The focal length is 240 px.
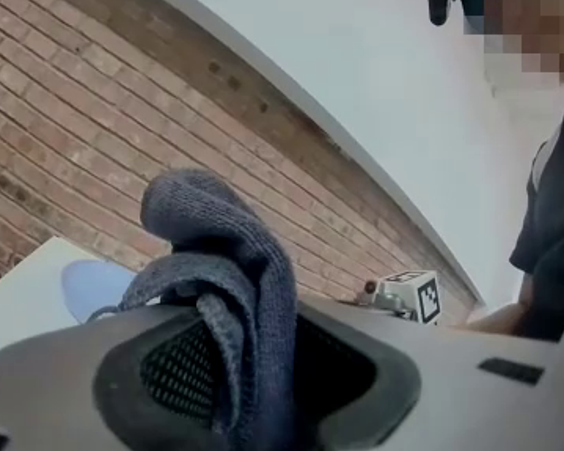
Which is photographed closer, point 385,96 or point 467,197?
point 385,96

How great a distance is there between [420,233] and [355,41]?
3.466 feet

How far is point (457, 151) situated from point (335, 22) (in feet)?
3.254

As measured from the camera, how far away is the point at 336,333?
3.10 inches

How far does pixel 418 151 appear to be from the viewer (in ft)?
2.977

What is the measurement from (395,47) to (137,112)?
97.1 cm

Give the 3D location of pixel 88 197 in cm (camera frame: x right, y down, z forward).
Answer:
(-49.2, -5.6, 49.0)

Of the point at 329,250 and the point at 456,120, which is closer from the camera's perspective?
the point at 329,250

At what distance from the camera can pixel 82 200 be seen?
48.3 cm

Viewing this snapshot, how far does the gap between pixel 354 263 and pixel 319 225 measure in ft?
0.916

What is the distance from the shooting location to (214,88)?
58.5 cm

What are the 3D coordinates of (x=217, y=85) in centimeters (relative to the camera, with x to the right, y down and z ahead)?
(-18.1, -40.0, 58.7)

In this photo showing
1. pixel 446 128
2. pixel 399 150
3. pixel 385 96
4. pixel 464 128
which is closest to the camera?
pixel 385 96

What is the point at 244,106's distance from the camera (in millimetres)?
642

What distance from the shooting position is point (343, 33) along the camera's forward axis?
0.609 m

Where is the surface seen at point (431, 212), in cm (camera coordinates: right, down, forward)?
(69.7, -3.9, 103.9)

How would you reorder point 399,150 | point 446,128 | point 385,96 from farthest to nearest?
point 446,128 > point 399,150 > point 385,96

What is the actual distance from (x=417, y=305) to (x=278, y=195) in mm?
557

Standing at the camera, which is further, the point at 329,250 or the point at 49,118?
the point at 329,250

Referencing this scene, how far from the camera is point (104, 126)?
46.8 centimetres

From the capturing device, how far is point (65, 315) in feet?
0.981

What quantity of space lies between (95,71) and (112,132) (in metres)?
0.177

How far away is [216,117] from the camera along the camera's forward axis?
0.610 m
